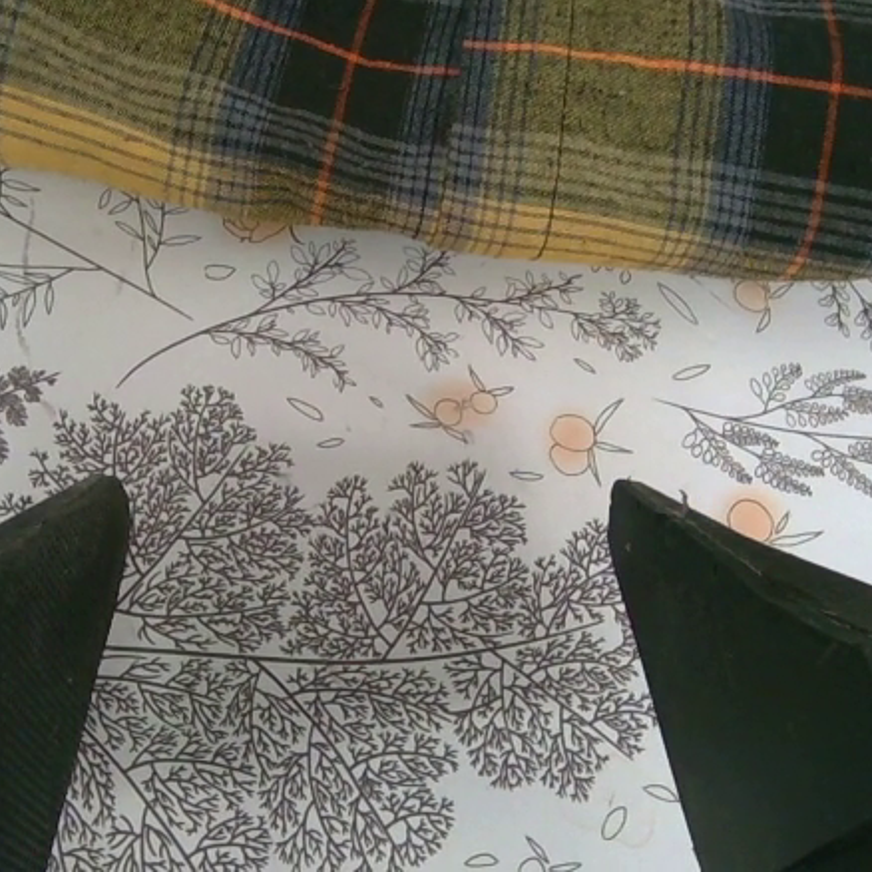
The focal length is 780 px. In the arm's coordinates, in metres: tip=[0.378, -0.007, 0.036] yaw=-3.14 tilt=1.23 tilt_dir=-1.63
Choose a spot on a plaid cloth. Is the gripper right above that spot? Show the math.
Plaid cloth: pixel (753, 96)
Going straight down, the gripper lands at: (348, 518)
Error right in the picture ≈ 0.086 m
Error up in the picture ≈ 0.091 m
Picture right, in the arm's axes = (cos(yaw), sin(yaw)) = (cos(-3.14), sin(-3.14)) = (-1.000, -0.002)
Picture up, in the arm's axes = (-sin(yaw), cos(yaw)) = (0.002, -1.000)
Move = error right × picture right + error up × picture up = 0.086 × (-1.000, -0.002) + 0.091 × (0.002, -1.000) = (-0.086, -0.091) m
Target = tip + move = (0.378, -0.007) + (-0.086, -0.091) = (0.292, -0.098) m
Distance to move = √((-0.086)² + (-0.091)²) = 0.125 m
Lined up (within 0.02 m)? 0.125 ≥ 0.02, so no
